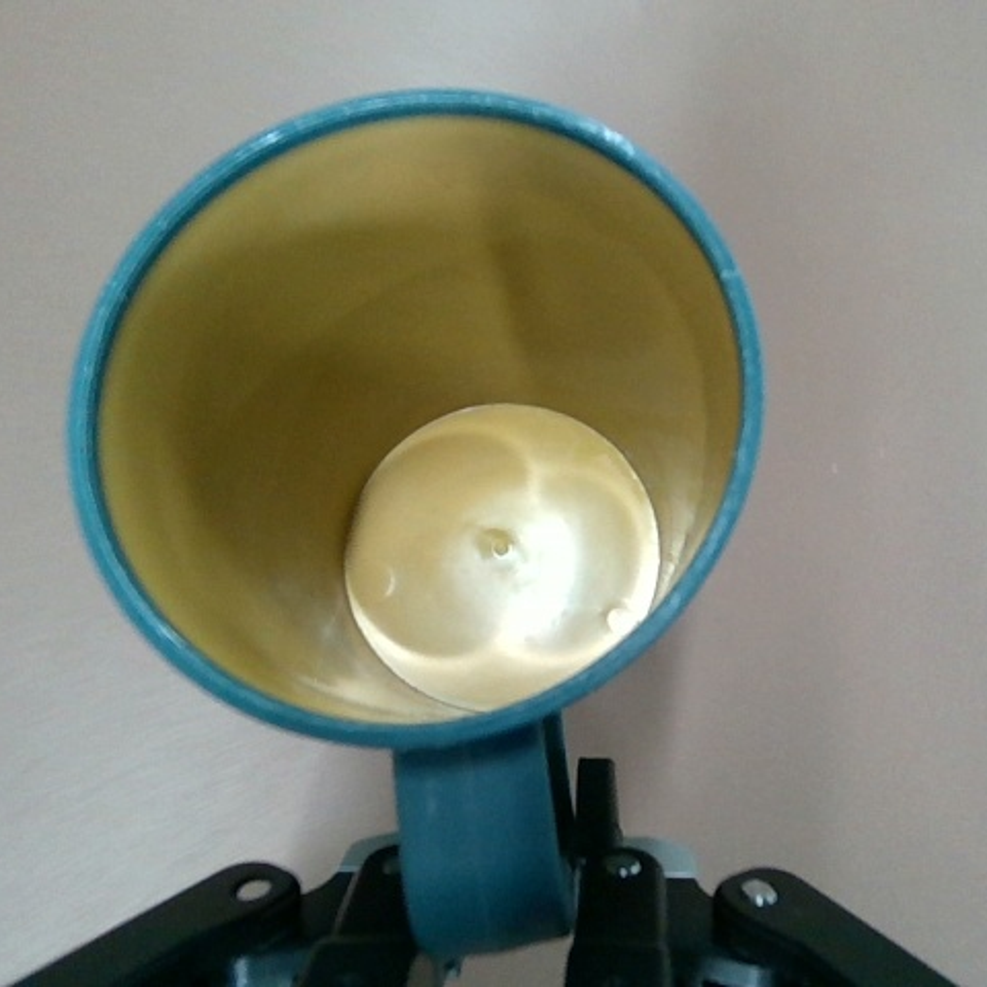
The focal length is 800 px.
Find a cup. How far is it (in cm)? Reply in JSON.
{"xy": [416, 391], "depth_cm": 15.5}
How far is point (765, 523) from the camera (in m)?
0.25
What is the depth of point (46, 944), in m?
0.16
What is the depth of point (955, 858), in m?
0.22
